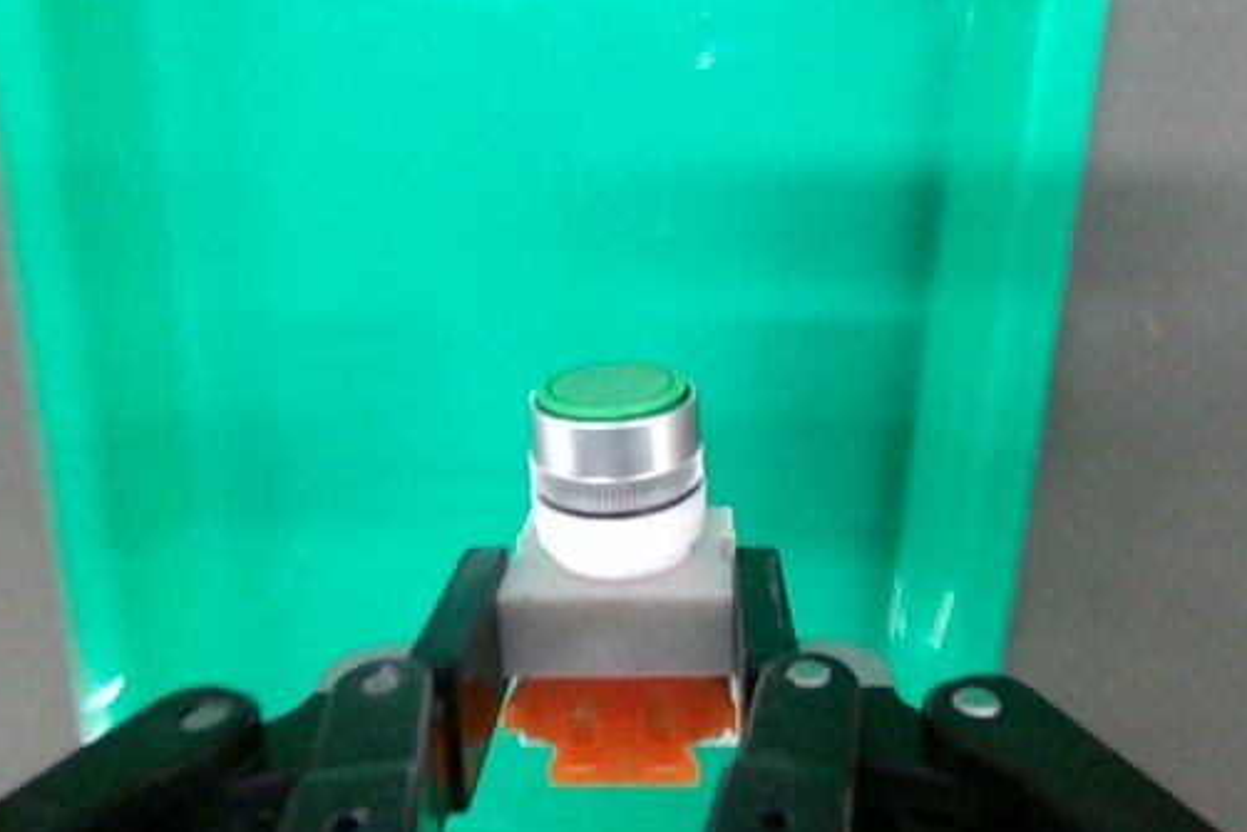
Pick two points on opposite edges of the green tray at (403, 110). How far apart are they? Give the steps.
True size ≈ 26.4 cm
Opposite edges: (13, 266), (1070, 221)
Size in the image = √((1070 − 13)² + (266 − 221)²) = 1058 px
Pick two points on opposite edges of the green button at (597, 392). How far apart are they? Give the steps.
True size ≈ 2.4 cm
Opposite edges: (540, 392), (689, 392)
Size in the image = 689 − 540 = 149 px
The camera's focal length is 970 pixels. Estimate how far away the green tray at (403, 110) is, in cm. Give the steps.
Distance = focal length × true size / size in the image = 970 × 26.4 / 1058 = 24.2 cm
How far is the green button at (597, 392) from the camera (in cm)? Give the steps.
Distance = focal length × true size / size in the image = 970 × 2.4 / 149 = 15.6 cm
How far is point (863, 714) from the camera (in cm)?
11.8
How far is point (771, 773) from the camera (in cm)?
9.2
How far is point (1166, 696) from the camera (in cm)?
29.6
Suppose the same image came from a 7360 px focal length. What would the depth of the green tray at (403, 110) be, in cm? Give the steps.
Distance = focal length × true size / size in the image = 7360 × 26.4 / 1058 = 183.7 cm
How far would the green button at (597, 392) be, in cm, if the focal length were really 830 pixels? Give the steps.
Distance = focal length × true size / size in the image = 830 × 2.4 / 149 = 13.4 cm
